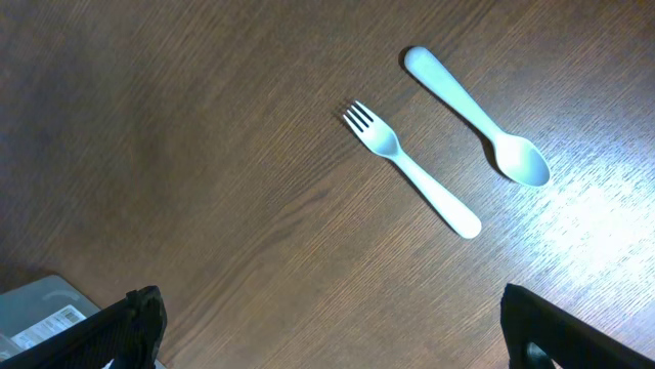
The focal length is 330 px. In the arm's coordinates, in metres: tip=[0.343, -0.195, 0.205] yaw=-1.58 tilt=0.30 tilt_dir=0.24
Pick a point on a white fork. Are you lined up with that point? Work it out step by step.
White fork: at (372, 129)
Going straight down, the gripper lands at: (343, 189)
Gap right in the image ≈ 0.025 m
Gap up in the image ≈ 0.054 m
Image right, in the arm's axes = (cos(yaw), sin(yaw)) = (cos(-1.58), sin(-1.58)) = (-0.009, -1.000)
Image up, in the arm's axes = (-sin(yaw), cos(yaw)) = (1.000, -0.009)
Move = gap right × image right + gap up × image up = 0.025 × (-0.009, -1.000) + 0.054 × (1.000, -0.009) = (0.054, -0.025) m
Goal = tip + move = (0.343, -0.195) + (0.054, -0.025) = (0.397, -0.220) m
Length of the move = √(0.054² + (-0.025)²) = 0.060 m
Lined up (within 0.02 m)? 0.060 ≥ 0.02, so no
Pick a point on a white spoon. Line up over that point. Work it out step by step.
White spoon: at (519, 158)
Going straight down, the gripper lands at: (343, 189)
Gap right in the image ≈ 0.151 m
Gap up in the image ≈ 0.030 m
Image right, in the arm's axes = (cos(yaw), sin(yaw)) = (cos(-1.58), sin(-1.58)) = (-0.009, -1.000)
Image up, in the arm's axes = (-sin(yaw), cos(yaw)) = (1.000, -0.009)
Move = gap right × image right + gap up × image up = 0.151 × (-0.009, -1.000) + 0.030 × (1.000, -0.009) = (0.029, -0.151) m
Goal = tip + move = (0.343, -0.195) + (0.029, -0.151) = (0.372, -0.346) m
Length of the move = √(0.029² + (-0.151)²) = 0.154 m
Already lined up (within 0.02 m)? 0.154 ≥ 0.02, so no
